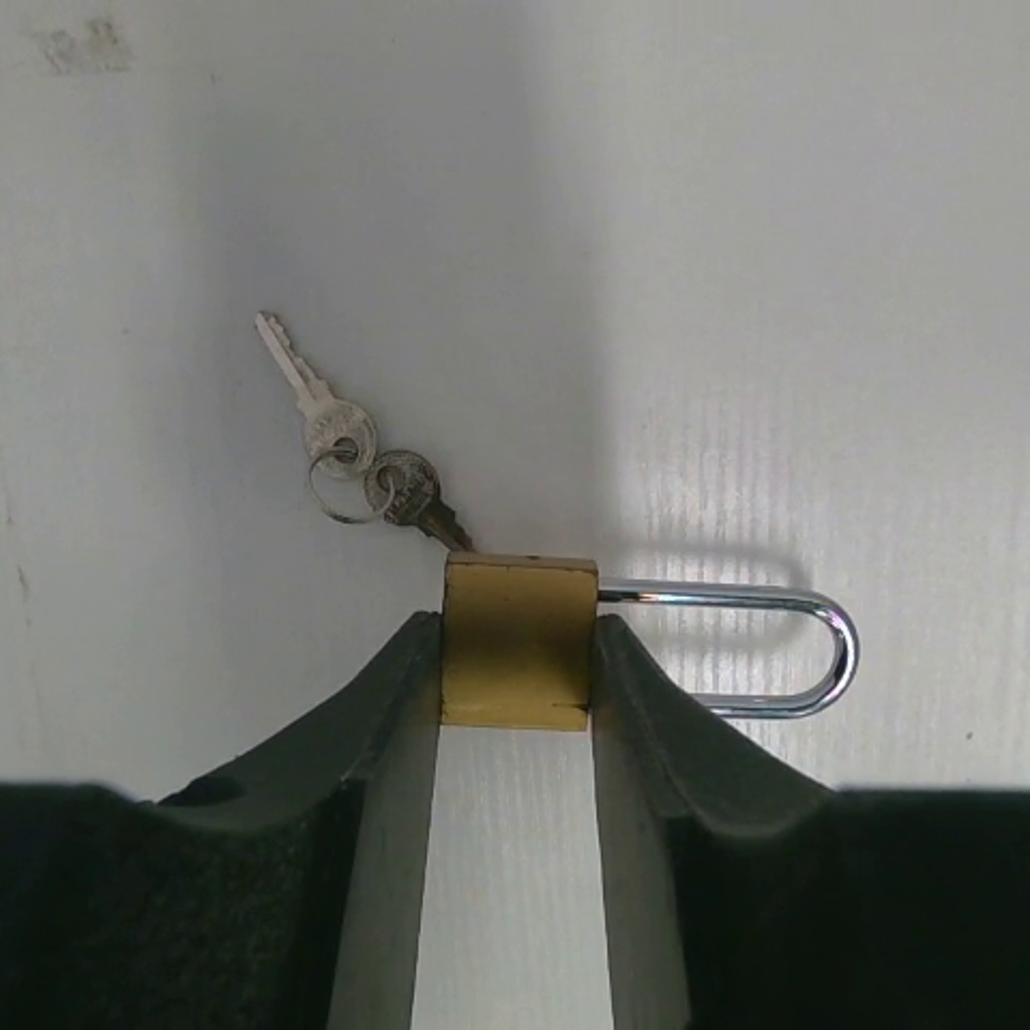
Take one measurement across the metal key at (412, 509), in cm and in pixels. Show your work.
Physical size ≈ 1.2 cm
Opposite edges: (388, 522), (441, 494)
Apparent size = √((441 − 388)² + (522 − 494)²) = 60 px
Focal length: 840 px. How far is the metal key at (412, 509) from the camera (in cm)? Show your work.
Distance from the camera = focal length × physical size / apparent size = 840 × 1.2 / 60 = 16.8 cm
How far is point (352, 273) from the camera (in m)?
0.15
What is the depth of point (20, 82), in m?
0.15
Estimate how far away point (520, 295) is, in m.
0.15
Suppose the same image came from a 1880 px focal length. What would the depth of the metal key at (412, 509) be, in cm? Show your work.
Distance from the camera = focal length × physical size / apparent size = 1880 × 1.2 / 60 = 37.6 cm
